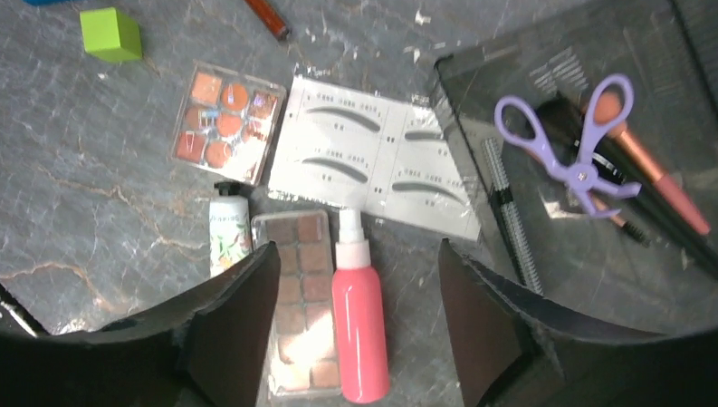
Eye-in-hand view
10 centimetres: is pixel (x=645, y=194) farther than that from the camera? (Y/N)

Y

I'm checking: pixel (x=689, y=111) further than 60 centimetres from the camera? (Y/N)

N

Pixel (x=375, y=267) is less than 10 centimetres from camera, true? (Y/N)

N

